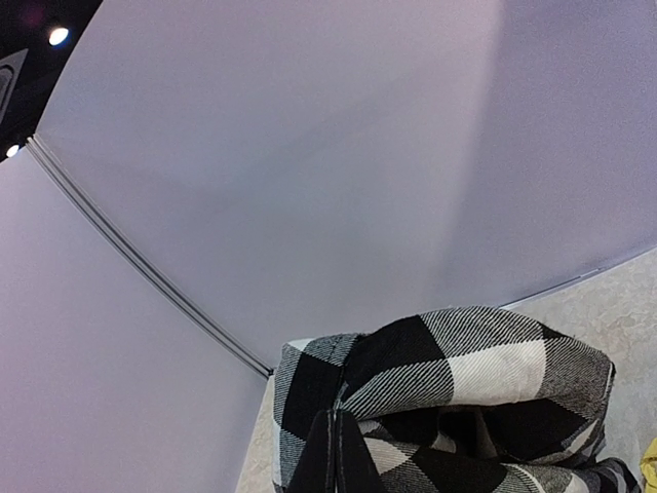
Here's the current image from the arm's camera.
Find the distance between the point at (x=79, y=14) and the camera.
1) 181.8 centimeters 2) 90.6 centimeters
1
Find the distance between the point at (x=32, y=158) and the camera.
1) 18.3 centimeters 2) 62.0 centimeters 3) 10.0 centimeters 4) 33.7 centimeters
2
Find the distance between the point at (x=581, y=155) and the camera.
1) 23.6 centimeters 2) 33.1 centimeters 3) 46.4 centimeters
3
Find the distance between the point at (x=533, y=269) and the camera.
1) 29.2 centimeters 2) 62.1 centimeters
2
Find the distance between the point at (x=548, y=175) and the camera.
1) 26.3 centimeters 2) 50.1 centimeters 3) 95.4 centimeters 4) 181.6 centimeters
2
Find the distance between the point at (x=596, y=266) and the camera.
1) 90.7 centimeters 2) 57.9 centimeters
2
